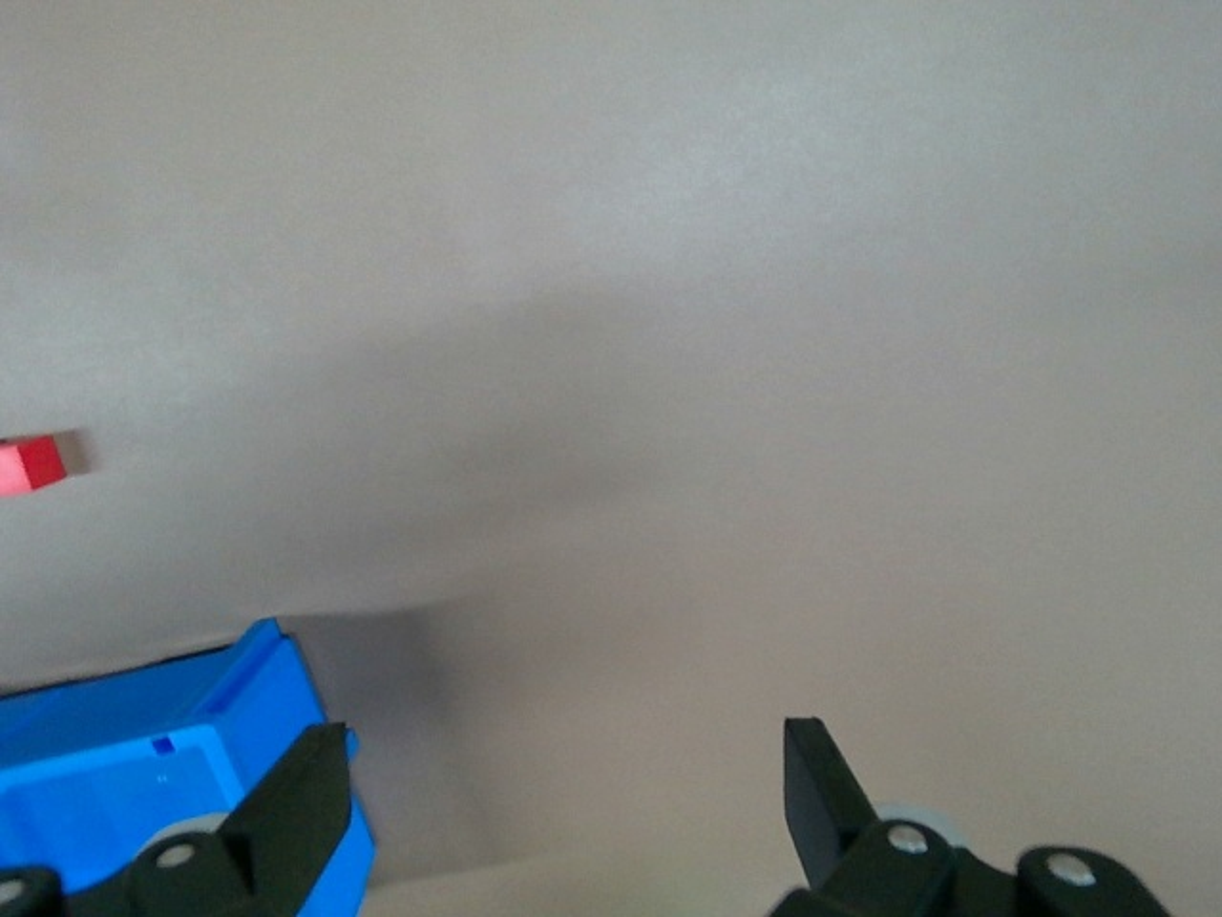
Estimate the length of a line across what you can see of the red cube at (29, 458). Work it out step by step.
True size ≈ 3.6 cm
Endpoints: (27, 439), (34, 489)
Size in the image = sqrt((34 - 27)^2 + (489 - 439)^2) = 50 px
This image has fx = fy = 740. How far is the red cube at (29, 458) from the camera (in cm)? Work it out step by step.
Depth = focal length * true size / size in the image = 740 * 3.6 / 50 = 53.3 cm
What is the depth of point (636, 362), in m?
0.544
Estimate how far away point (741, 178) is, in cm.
50.7
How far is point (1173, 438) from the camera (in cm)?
55.8
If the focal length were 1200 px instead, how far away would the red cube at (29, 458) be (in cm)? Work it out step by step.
Depth = focal length * true size / size in the image = 1200 * 3.6 / 50 = 86.4 cm
